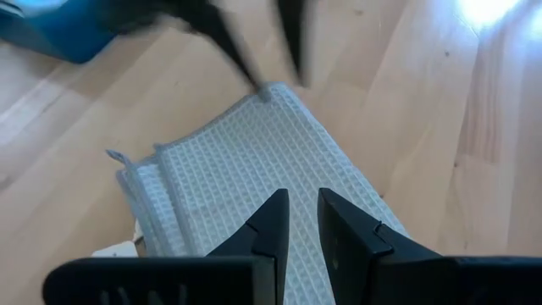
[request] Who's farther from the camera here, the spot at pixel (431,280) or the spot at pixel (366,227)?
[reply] spot at pixel (366,227)
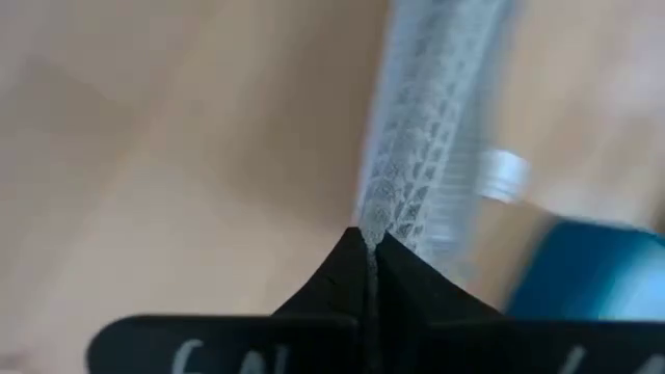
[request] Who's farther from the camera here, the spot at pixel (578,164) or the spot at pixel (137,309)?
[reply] spot at pixel (578,164)
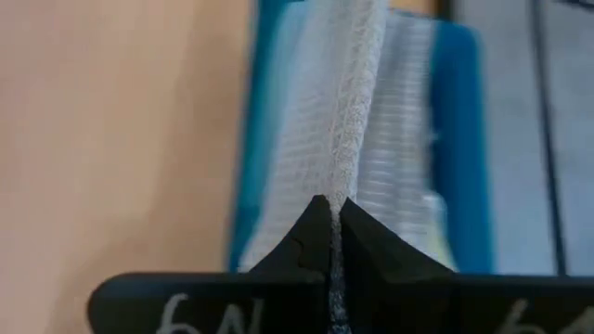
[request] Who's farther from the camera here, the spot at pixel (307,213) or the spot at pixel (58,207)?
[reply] spot at pixel (58,207)
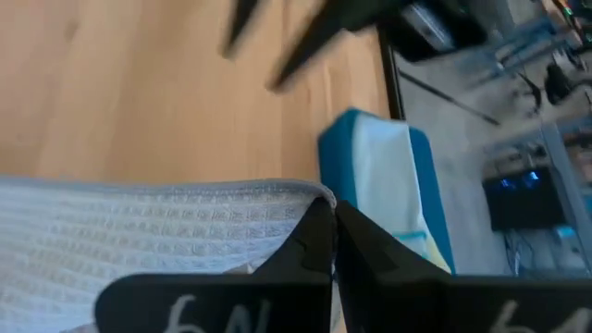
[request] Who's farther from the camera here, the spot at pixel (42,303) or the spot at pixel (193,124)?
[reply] spot at pixel (193,124)
